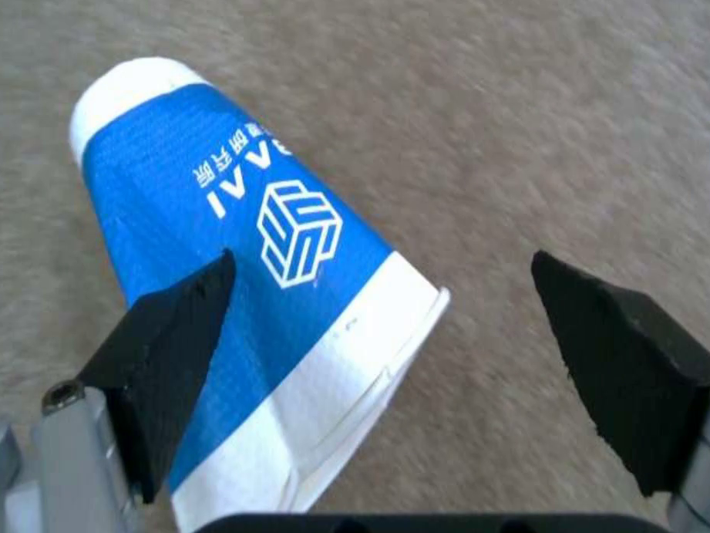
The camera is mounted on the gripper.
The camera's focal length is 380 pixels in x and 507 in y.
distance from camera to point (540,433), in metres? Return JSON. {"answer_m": 0.156}
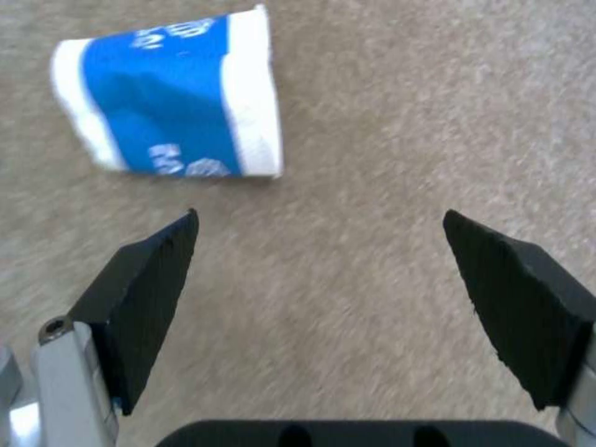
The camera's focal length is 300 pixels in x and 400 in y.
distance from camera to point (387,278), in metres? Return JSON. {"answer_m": 0.209}
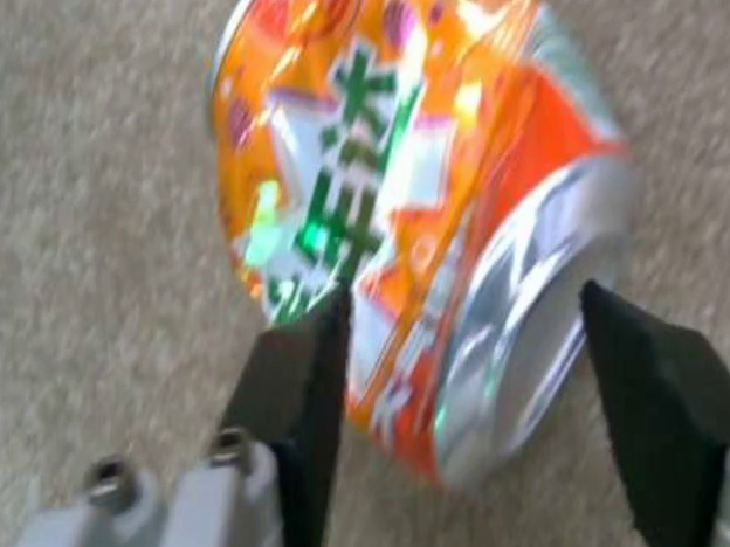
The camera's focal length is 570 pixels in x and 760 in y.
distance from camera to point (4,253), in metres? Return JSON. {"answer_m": 0.289}
